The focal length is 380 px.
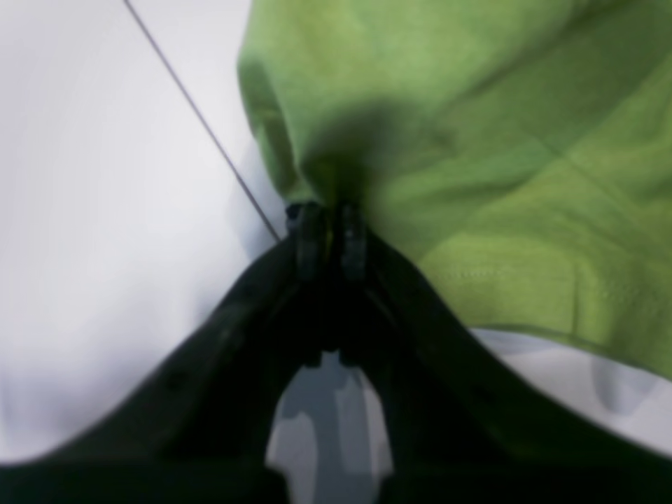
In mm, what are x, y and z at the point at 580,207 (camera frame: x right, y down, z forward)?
(72, -13, 112)

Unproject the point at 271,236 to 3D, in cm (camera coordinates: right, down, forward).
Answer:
(-2.0, -0.5, 11.8)

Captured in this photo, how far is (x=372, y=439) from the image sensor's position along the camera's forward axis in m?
0.121

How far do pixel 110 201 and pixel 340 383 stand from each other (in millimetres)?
91

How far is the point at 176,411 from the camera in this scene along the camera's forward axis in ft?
0.181

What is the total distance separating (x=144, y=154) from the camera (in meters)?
0.116

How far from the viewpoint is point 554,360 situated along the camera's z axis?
12.2cm

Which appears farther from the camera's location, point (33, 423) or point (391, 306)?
point (33, 423)

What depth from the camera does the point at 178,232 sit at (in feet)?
0.384

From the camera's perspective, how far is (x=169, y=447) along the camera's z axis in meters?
0.050

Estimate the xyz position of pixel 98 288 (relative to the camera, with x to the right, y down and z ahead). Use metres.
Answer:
(-0.073, 0.011, 0.116)

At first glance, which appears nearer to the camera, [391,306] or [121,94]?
[391,306]

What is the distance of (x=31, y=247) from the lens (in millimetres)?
115

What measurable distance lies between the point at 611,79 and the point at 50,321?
18.5 cm

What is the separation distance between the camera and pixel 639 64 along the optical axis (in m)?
0.113

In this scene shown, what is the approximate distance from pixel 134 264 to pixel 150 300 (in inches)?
0.48

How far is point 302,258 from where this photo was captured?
0.086 metres

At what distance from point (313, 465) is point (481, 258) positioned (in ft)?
0.271

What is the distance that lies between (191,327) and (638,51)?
15.9 centimetres

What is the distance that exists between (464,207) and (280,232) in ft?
0.184
